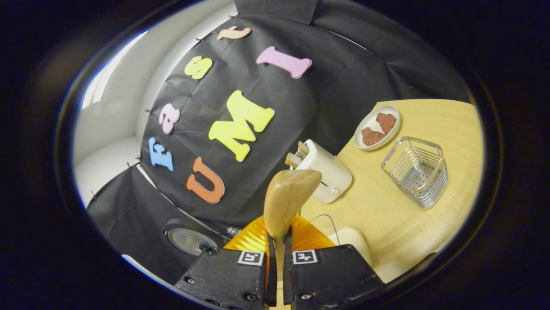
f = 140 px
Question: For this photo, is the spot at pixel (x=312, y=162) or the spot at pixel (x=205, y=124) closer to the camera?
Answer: The spot at pixel (x=312, y=162)

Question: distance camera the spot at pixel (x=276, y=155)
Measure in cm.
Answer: 74.5 cm

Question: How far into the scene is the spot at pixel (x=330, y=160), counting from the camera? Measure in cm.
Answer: 38.5 cm

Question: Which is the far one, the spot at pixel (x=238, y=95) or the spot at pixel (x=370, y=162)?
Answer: The spot at pixel (x=238, y=95)

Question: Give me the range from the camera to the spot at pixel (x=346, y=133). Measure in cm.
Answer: 65.5 cm

